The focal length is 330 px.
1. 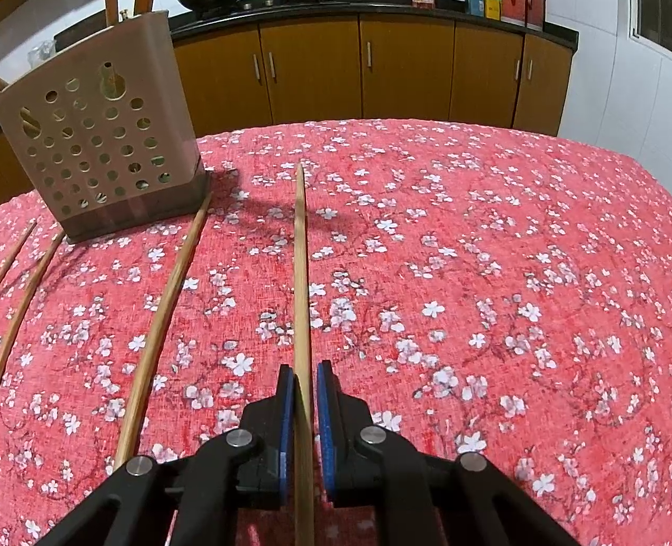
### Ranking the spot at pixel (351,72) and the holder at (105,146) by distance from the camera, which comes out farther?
The spot at pixel (351,72).

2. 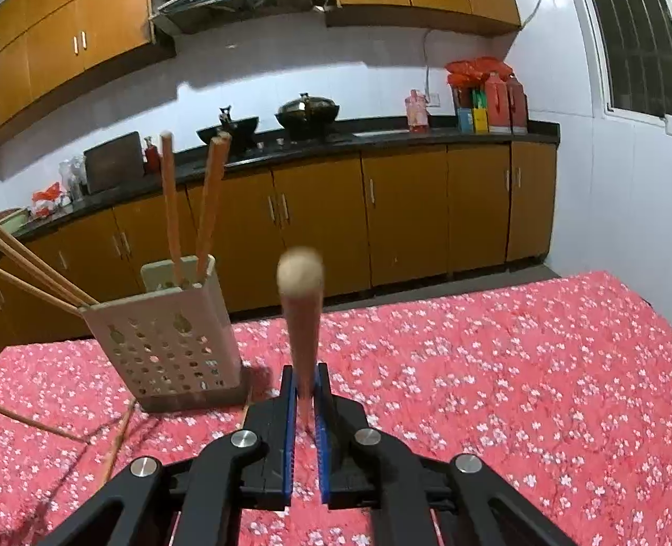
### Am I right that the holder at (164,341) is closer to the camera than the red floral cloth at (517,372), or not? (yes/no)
Yes.

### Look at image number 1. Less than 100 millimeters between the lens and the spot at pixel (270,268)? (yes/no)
No.

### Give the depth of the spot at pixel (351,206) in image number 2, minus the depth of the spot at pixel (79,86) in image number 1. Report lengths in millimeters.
1297 millimeters.

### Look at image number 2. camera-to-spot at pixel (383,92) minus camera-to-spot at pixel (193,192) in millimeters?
Approx. 454 millimeters.

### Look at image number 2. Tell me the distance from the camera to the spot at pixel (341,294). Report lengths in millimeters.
Approx. 1637 millimeters.

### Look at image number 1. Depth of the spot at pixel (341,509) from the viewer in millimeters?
Approx. 92 millimeters.

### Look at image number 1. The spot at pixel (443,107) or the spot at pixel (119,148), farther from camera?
The spot at pixel (443,107).

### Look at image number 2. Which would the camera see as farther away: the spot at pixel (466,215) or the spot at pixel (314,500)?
The spot at pixel (466,215).

